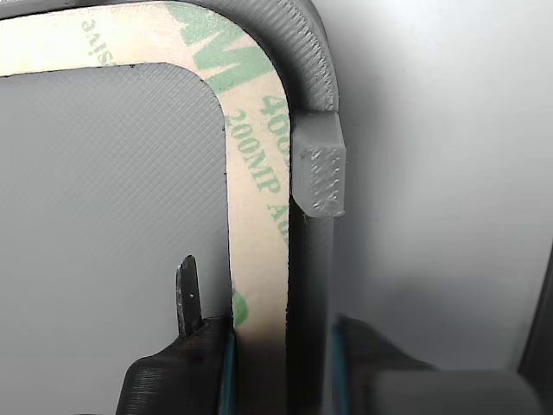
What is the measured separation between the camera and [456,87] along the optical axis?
0.512ft

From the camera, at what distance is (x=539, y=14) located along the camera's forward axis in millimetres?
144

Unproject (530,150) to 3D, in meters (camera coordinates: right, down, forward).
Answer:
(0.073, -0.021, 0.164)

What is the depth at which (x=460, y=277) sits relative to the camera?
0.182m

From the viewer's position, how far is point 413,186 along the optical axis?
169 mm

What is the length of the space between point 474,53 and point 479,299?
8.1 centimetres

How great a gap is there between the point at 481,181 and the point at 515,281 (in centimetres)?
3.9

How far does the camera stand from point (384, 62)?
0.502 feet

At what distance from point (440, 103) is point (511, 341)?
0.302 feet

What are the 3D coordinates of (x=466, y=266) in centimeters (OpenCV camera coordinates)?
(5.7, 1.4, 18.1)

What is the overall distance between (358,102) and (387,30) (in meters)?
0.022

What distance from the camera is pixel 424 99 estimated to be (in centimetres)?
15.8

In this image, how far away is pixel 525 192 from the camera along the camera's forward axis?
0.558 feet

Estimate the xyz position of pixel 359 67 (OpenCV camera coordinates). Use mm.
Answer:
(20, -41, 154)

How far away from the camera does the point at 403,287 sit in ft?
0.605

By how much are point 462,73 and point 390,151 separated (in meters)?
0.031

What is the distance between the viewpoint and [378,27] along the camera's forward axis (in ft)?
0.487
